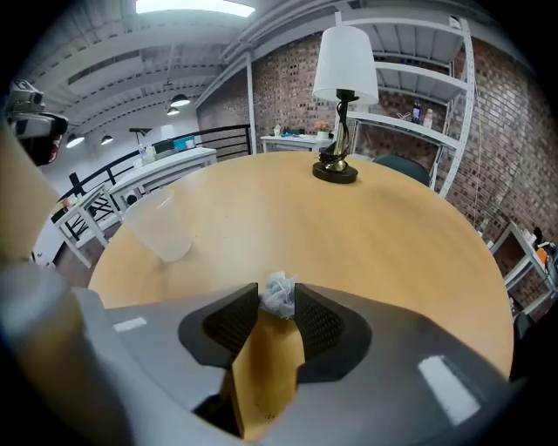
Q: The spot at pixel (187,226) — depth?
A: 200 millimeters
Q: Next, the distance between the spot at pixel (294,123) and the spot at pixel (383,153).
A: 1438 millimeters
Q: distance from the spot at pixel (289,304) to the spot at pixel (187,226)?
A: 205 millimeters
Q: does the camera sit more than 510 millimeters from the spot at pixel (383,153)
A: yes
